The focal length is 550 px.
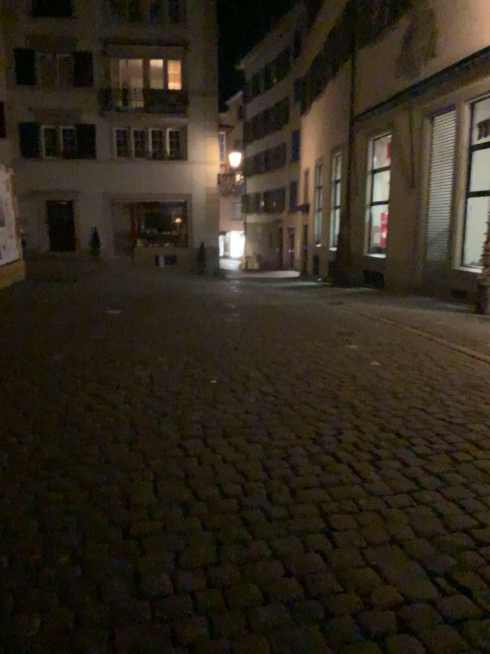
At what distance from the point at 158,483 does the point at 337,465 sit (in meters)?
1.02

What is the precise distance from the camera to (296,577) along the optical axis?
2.10 m

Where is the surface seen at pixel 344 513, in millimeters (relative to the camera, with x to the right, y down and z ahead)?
(479, 922, 2602)

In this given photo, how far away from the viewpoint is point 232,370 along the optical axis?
5.00m

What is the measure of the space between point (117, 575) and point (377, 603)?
3.20 feet

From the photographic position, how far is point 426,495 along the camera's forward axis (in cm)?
276

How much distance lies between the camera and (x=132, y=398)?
13.7ft

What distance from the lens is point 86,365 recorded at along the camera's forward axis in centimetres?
494

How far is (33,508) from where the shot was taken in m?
2.60

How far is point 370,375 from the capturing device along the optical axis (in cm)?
489

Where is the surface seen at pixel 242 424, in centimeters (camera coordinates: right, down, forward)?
(-1, 72, 376)

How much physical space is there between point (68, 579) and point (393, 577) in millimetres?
1240

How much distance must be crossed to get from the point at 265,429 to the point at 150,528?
1379 mm

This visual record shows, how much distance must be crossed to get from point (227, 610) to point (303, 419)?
203 centimetres

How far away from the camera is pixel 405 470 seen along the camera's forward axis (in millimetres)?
3076

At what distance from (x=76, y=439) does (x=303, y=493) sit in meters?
1.49

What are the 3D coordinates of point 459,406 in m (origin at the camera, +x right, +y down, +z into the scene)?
(1.66, 0.67, 4.21)

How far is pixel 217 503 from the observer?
2.67 m
